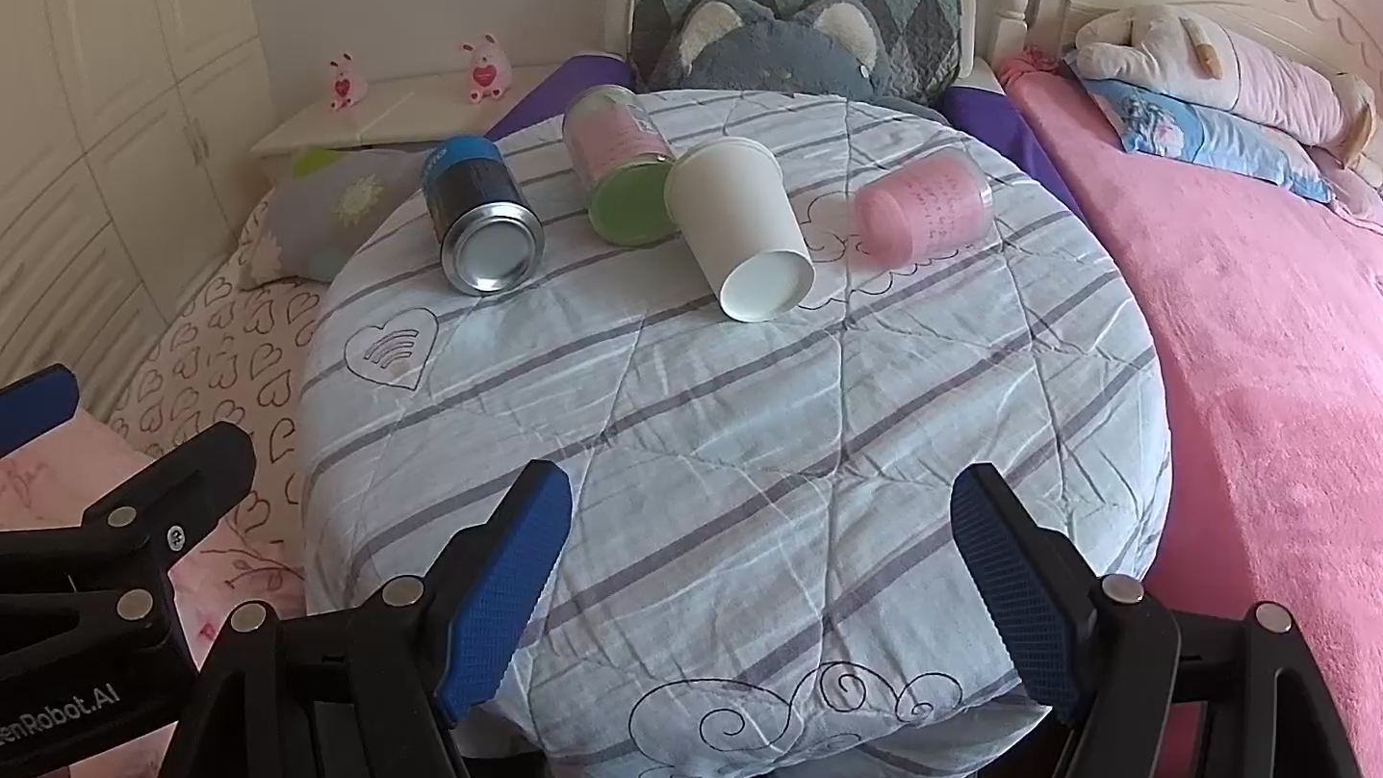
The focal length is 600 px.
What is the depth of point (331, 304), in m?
0.327
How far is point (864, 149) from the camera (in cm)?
48.4
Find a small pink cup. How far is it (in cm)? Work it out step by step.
Pixel: (932, 207)
Edge pixels: (905, 166), (939, 253)
Size in the image = sqrt((939 - 905)**2 + (253 - 166)**2) = 93 px
Actual size ~ 5.5 cm
Distance = focal length * actual size / size in the image = 600 * 5.5 / 93 = 35.5 cm
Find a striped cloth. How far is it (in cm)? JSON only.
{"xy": [760, 598], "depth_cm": 20.5}
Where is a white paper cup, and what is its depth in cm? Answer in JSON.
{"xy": [729, 202], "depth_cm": 31.4}
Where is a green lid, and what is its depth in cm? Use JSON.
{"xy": [627, 207], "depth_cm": 35.5}
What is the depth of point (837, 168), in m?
0.455
